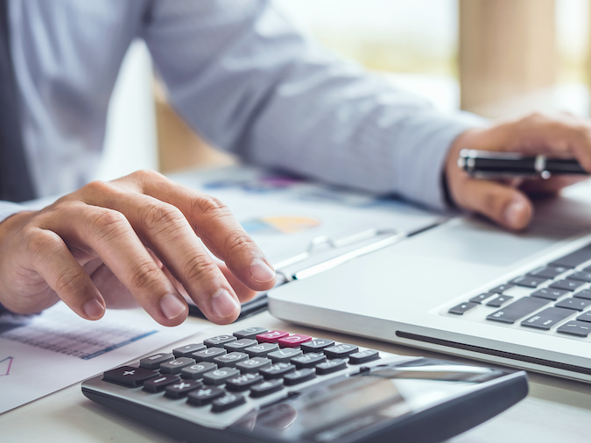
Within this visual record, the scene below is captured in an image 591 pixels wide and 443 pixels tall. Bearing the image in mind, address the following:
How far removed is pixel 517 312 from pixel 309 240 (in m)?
0.23

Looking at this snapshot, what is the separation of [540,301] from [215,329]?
20cm

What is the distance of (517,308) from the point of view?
38 centimetres

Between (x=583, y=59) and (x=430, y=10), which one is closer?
(x=583, y=59)

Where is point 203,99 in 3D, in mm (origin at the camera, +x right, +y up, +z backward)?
(-138, 183, -991)

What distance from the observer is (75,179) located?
37.3 inches

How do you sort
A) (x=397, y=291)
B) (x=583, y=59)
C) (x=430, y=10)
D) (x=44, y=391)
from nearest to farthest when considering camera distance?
(x=44, y=391) < (x=397, y=291) < (x=583, y=59) < (x=430, y=10)

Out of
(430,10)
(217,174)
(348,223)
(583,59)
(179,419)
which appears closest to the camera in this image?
(179,419)

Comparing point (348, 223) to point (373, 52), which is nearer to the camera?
point (348, 223)

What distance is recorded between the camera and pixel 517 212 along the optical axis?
0.59 meters

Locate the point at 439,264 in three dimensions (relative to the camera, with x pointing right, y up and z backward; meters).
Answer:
(0.11, -0.03, -0.49)

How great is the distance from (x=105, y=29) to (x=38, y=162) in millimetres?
224

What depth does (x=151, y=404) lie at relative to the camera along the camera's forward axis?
0.97 ft

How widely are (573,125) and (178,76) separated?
24.0 inches

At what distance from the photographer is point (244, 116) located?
0.94 metres

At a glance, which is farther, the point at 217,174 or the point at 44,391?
the point at 217,174

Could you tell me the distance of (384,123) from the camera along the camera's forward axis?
812 mm

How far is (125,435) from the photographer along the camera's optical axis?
30cm

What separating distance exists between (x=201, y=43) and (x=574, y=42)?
703 millimetres

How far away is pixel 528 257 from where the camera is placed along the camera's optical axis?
1.66 ft

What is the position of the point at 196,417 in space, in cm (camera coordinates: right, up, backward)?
(-4, -8, -28)

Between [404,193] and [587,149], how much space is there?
0.68 feet

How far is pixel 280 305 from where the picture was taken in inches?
16.7
